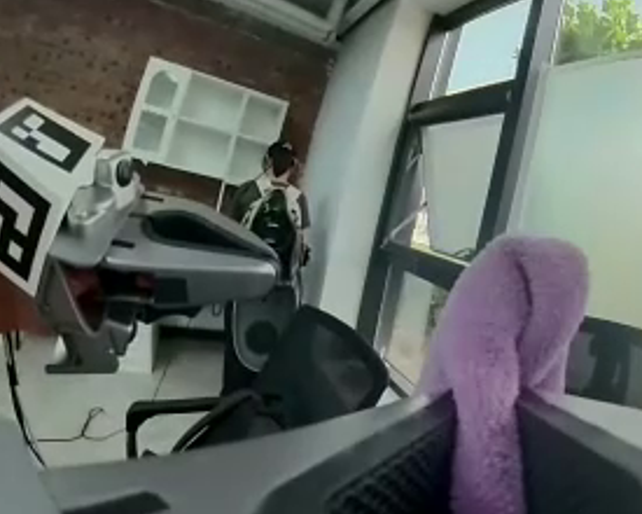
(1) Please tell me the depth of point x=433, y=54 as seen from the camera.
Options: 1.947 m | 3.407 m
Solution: 1.947 m
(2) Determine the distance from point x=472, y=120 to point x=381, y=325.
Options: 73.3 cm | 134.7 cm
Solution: 134.7 cm
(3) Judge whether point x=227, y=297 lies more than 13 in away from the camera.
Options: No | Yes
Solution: No
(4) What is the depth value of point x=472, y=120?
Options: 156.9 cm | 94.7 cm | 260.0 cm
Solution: 156.9 cm
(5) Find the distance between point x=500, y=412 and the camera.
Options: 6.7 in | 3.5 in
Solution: 3.5 in
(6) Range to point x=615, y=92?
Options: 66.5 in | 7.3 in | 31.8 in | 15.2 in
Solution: 31.8 in
